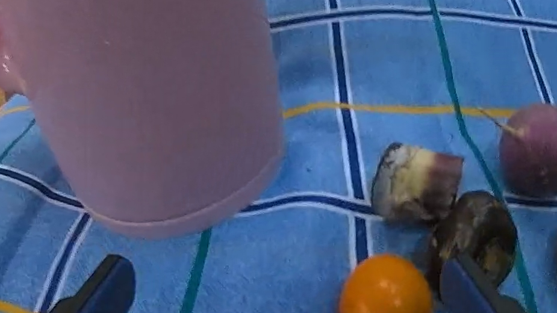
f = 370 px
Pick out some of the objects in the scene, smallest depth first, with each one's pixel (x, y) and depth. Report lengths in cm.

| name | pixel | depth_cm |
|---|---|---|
| sugarcane piece | [479, 226] | 12.7 |
| sugarcane piece | [410, 183] | 15.0 |

